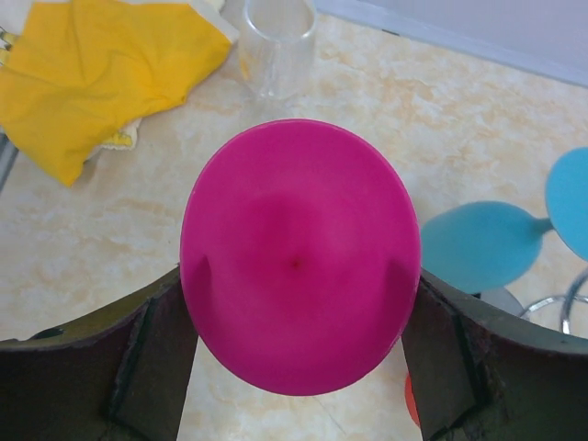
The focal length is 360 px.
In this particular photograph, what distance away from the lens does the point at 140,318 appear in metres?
0.088

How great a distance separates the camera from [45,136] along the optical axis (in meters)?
0.353

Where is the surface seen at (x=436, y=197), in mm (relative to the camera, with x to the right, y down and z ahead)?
(177, -31, 459)

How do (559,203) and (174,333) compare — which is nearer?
(174,333)

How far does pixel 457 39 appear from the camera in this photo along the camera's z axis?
523 mm

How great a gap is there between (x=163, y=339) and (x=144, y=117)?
39.2 centimetres

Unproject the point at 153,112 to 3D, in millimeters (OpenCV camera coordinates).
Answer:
(-167, -126, 413)

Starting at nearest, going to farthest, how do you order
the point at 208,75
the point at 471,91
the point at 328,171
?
the point at 328,171 → the point at 208,75 → the point at 471,91

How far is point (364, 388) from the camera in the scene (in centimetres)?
39.2

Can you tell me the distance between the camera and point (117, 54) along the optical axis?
0.395 m

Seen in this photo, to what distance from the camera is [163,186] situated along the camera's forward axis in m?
0.412

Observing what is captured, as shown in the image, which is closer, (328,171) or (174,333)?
(174,333)

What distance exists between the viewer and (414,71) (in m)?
0.501

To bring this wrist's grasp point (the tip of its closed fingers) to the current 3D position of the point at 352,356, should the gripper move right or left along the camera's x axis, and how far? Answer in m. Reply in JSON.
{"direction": "right", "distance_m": 0.018}

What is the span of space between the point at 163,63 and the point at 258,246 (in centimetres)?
35.2

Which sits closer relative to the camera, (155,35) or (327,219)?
(327,219)

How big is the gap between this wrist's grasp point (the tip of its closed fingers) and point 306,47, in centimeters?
21.6

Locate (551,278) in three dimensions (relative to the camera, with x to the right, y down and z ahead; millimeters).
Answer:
(324, 74, 455)

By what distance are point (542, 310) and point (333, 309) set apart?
16.83 inches

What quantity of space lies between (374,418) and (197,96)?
42.8 centimetres

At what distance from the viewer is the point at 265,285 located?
0.469ft

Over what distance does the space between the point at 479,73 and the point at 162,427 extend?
582 millimetres

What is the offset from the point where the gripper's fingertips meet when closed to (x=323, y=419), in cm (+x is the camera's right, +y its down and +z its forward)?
(2.6, 19.1, 22.9)

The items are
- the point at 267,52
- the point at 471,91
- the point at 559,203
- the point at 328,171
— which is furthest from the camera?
the point at 471,91

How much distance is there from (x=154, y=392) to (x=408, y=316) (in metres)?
0.080

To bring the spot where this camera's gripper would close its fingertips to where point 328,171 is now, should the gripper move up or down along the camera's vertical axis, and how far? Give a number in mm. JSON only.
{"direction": "up", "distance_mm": 38}

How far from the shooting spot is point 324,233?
14.6cm
